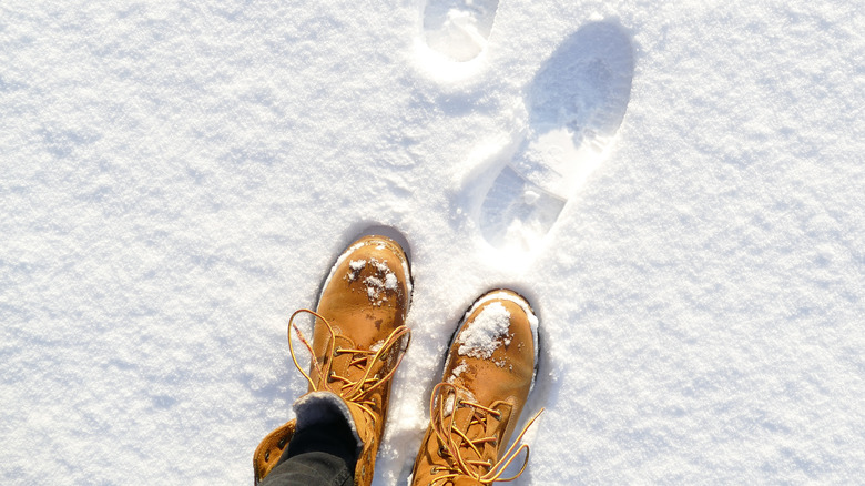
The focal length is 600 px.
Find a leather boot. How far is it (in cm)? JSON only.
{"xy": [353, 345], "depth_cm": 67.3}
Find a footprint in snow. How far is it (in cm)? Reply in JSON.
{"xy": [559, 135], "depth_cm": 67.6}
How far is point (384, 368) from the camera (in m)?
0.668
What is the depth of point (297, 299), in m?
0.682
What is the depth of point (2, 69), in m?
0.688
